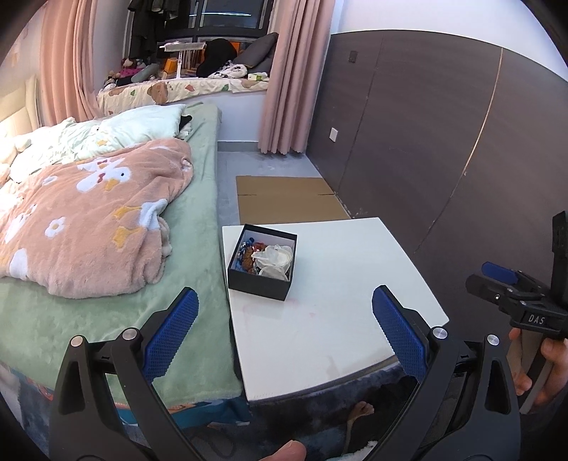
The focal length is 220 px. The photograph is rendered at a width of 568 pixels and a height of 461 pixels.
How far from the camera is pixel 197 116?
3.696ft

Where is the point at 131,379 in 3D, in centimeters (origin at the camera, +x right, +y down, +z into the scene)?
(-4.6, 4.6, 4.2)

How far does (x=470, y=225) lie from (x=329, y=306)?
0.646 m

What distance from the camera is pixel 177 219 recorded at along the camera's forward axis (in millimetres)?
485

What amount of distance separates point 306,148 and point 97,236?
1930mm

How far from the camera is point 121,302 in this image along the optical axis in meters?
0.295

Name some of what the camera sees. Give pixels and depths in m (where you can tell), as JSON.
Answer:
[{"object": "black box", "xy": [262, 261], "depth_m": 0.365}, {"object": "bed", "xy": [199, 301]}, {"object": "white table", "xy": [330, 319], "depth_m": 0.359}]

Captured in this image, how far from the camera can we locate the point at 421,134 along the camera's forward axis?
762 mm

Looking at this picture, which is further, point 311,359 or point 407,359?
point 311,359

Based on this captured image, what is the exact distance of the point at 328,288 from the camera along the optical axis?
0.413m

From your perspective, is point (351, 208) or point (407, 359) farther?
point (351, 208)

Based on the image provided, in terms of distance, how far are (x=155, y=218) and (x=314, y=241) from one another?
359 millimetres

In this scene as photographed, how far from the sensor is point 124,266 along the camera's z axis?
0.988 feet

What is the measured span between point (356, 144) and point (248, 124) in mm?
980

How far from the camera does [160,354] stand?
0.217 ft

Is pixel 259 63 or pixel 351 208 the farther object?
pixel 259 63

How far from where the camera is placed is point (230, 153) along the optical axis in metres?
1.828

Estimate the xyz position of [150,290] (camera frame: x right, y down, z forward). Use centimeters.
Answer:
(-24.4, 11.6, 33.5)
